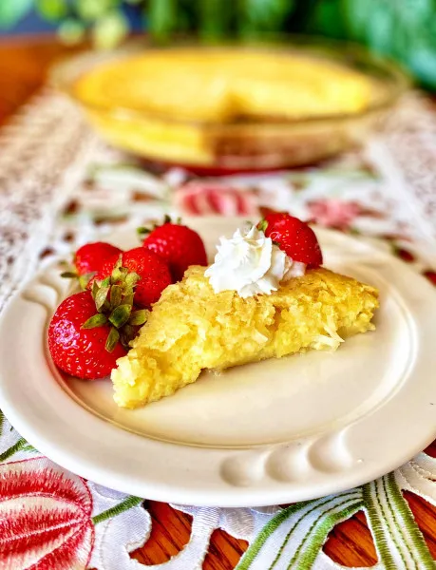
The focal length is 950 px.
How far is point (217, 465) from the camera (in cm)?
33.6
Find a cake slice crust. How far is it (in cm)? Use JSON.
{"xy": [236, 329], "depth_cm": 38.3}
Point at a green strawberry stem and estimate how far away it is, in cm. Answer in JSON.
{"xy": [117, 307], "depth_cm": 37.7}
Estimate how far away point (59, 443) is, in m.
0.34
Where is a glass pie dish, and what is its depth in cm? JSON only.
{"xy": [235, 101], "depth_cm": 67.1}
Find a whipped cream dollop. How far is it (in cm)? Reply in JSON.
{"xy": [251, 264], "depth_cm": 39.5}
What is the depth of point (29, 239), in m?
0.52
